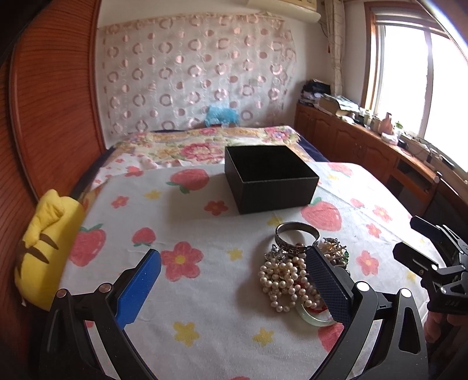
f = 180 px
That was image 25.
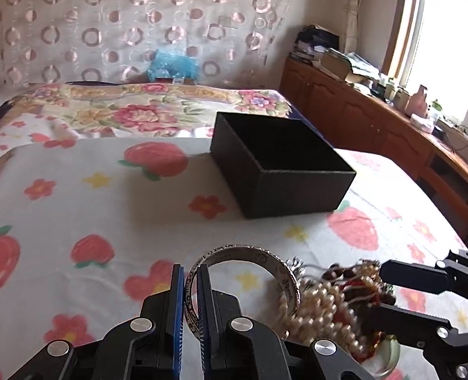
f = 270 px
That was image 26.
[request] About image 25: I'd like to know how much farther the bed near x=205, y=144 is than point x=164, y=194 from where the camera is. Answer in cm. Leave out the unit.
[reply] 89.9
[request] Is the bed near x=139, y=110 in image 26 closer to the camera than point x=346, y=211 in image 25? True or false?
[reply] False
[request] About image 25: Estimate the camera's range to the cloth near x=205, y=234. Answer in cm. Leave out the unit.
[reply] 23.5
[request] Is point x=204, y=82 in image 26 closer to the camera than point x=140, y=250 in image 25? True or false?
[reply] False
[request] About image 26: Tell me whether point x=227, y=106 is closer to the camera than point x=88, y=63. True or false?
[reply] True
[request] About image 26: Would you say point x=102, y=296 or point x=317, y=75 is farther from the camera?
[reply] point x=317, y=75
